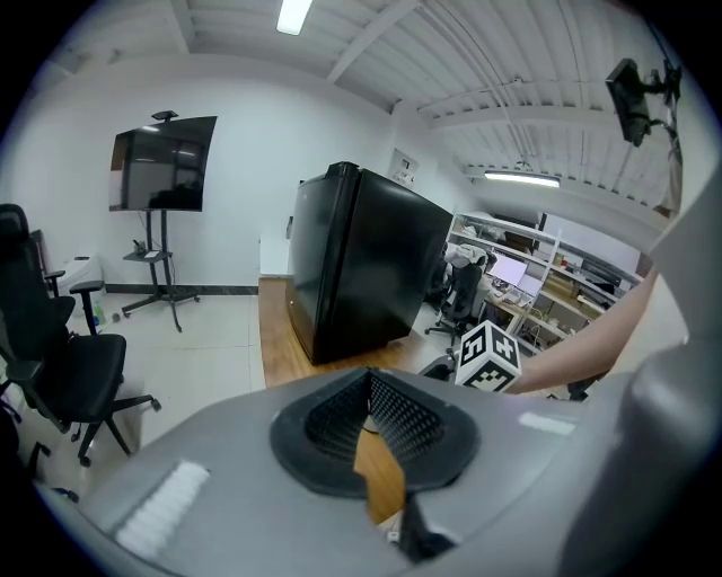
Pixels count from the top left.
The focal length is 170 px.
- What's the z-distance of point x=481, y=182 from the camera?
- 3.08 meters
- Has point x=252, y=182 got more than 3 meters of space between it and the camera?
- no
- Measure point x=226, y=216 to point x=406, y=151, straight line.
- 2.34 meters
